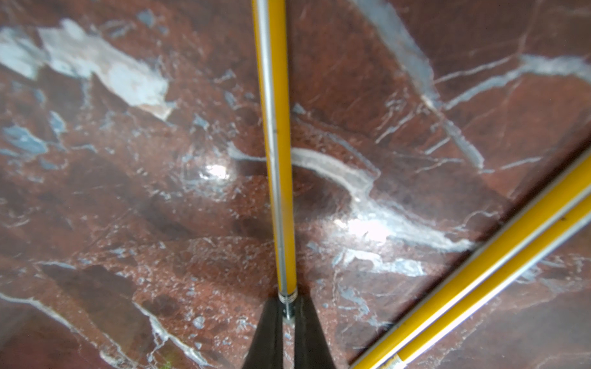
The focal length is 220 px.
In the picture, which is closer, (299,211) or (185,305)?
(299,211)

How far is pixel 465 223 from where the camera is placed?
77 millimetres

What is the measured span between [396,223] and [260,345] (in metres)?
0.058

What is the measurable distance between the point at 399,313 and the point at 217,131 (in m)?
0.105

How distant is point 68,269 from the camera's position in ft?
0.281

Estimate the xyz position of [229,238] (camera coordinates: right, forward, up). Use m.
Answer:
(-0.025, 0.080, -0.019)

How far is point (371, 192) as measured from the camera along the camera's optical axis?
71mm

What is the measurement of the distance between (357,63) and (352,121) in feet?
0.045

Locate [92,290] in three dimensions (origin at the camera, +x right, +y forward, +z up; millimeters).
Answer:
(-89, 92, -44)

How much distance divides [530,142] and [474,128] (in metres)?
0.018

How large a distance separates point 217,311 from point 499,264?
0.366ft

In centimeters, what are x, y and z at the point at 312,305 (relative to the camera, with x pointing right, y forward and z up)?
(0.7, 8.5, -4.5)

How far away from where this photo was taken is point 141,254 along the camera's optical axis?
83mm

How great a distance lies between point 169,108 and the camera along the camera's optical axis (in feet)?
0.194

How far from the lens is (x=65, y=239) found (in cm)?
7.9

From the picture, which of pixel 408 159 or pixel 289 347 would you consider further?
pixel 289 347

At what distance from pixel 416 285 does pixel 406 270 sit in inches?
0.40

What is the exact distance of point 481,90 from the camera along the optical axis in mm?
59

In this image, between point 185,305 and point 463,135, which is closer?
point 463,135

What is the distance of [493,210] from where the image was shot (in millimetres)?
75

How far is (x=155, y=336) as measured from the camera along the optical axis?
0.349 ft
